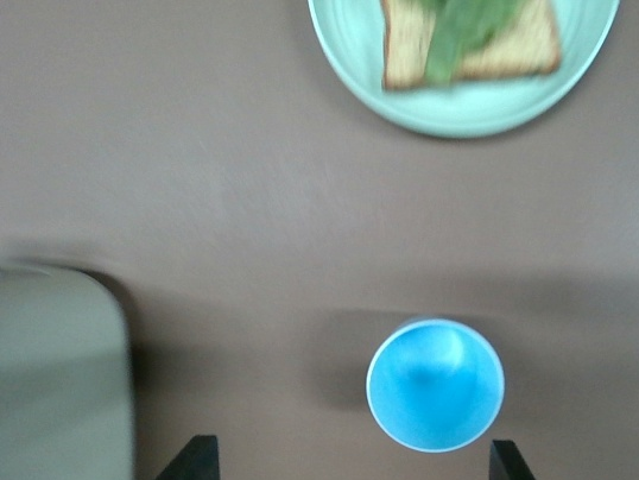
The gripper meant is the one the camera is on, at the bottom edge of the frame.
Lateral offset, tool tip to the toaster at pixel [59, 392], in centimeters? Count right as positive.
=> -18.0
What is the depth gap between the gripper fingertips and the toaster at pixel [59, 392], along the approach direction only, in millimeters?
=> 103
